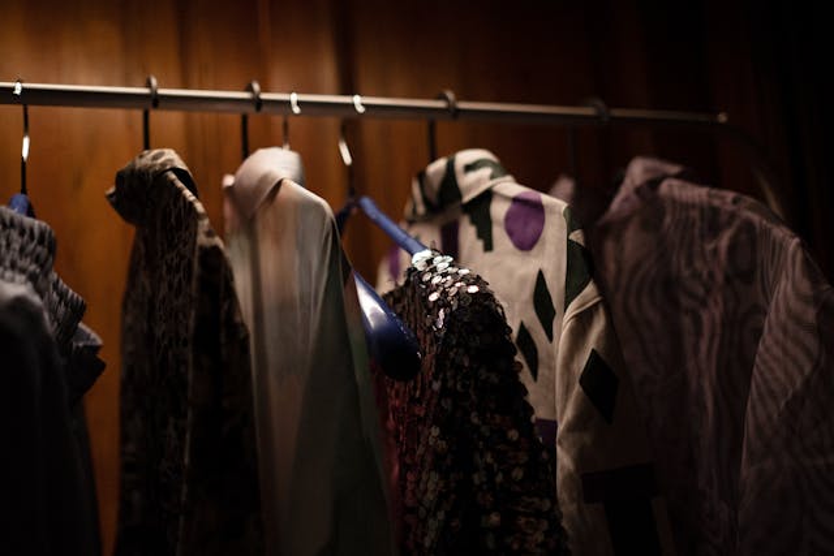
Of point (495, 416) and the hanger hook at pixel (25, 141), the camera is farther from the hanger hook at pixel (25, 141).
A string stretched from the hanger hook at pixel (25, 141) to the clothes hanger at pixel (375, 309) would measure 408 millimeters.
From where the picture was taken, the clothes hanger at pixel (375, 309) is about 1004 millimeters away.
Along the camera's viewing axis, point (709, 473) is 1192 millimeters out.
The distance of point (495, 416) from point (575, 323) is about 136 millimeters.
